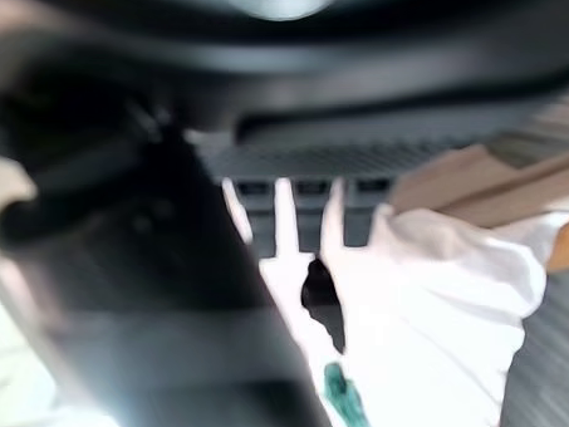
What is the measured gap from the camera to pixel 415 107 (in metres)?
0.066

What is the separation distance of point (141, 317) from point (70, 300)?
0.035 feet

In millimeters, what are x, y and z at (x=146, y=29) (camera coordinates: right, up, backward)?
(-18, 24, -54)

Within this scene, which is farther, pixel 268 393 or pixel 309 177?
pixel 309 177

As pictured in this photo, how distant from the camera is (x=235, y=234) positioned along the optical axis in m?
0.068

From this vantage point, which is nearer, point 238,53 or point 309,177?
point 238,53

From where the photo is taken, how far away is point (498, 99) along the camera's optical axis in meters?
0.066

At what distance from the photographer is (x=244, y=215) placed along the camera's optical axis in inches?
5.90

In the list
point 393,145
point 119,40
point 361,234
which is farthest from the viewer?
point 361,234

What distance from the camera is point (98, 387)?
6.4 cm

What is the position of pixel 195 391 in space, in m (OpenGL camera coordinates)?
(-0.016, -0.031, -0.064)

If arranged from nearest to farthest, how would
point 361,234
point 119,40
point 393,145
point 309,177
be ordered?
point 119,40 → point 393,145 → point 309,177 → point 361,234

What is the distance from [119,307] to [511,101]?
0.074 metres

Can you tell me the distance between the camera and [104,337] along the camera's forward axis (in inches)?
2.44

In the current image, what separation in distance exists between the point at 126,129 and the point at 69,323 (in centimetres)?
3.2

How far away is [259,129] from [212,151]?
1.49 inches

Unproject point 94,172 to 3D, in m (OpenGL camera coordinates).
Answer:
(-0.027, 0.006, -0.057)

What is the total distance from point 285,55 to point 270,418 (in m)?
0.061

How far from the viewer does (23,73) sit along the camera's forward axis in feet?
0.189

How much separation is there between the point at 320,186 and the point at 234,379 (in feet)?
0.287

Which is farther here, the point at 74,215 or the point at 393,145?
the point at 393,145

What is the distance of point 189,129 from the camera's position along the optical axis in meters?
0.069

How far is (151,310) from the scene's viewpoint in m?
0.061
